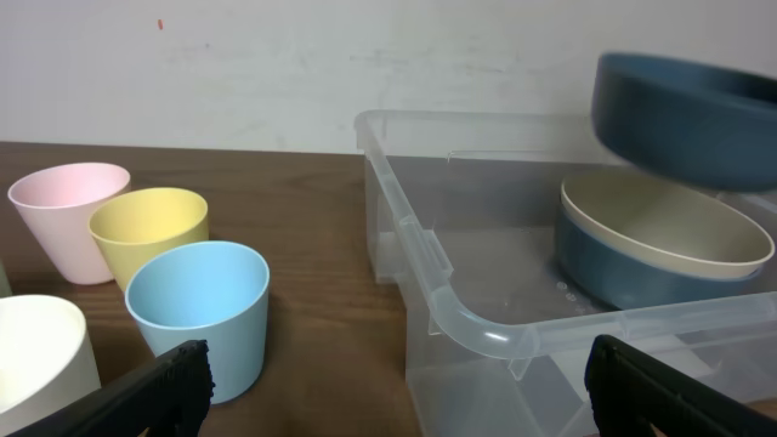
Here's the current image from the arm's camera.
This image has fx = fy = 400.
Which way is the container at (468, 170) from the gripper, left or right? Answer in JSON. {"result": "right"}
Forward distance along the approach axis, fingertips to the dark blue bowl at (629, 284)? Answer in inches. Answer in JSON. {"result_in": 8.2}
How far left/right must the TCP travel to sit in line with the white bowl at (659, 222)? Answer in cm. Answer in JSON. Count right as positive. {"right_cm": 28.7}
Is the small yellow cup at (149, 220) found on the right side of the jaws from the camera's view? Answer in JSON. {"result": false}
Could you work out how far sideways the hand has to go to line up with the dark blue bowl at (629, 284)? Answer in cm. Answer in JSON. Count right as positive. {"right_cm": 20.6}
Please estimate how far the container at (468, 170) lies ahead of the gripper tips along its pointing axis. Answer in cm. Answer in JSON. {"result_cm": 32.6}
